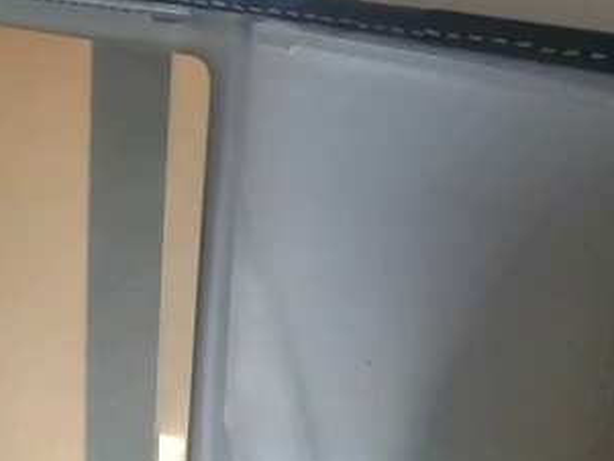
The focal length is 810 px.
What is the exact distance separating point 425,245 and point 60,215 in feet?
0.197

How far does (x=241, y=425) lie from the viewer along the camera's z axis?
11.8 centimetres

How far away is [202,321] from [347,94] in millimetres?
40

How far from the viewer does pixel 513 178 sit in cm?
8.9

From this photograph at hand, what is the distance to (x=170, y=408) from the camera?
0.411 feet

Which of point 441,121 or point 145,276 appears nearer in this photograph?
point 441,121

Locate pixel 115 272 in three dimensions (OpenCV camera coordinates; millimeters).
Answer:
(-28, 6, 126)

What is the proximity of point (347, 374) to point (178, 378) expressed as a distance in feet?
0.099

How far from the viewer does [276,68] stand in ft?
0.348

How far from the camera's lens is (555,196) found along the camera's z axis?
8.7cm

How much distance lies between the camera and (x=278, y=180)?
10.8 cm

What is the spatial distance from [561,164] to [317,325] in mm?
40

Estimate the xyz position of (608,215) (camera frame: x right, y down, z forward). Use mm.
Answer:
(32, -2, 84)

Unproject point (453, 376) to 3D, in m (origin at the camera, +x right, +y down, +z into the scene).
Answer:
(0.018, 0.018, 0.097)

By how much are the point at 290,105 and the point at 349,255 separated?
0.021 meters

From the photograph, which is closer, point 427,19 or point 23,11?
point 427,19

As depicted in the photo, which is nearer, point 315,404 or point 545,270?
point 545,270

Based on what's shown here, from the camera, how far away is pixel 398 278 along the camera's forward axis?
0.100 m

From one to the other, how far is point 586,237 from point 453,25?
30mm

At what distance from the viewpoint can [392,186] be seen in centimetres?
9.9

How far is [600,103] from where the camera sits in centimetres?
8.2
